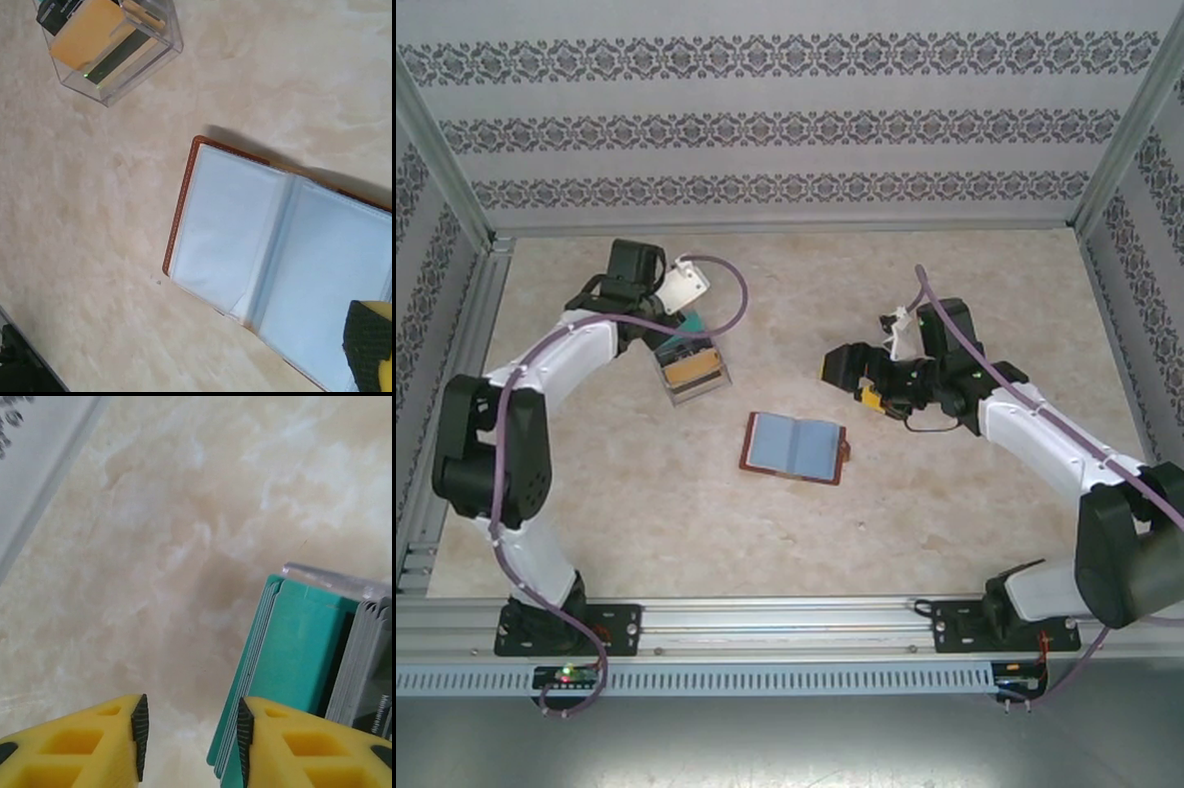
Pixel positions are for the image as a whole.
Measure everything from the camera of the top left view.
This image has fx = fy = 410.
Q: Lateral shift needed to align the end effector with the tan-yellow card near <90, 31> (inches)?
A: Probably 1.6 in left.
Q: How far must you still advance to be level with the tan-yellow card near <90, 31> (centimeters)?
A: The tan-yellow card near <90, 31>: 25.4 cm.
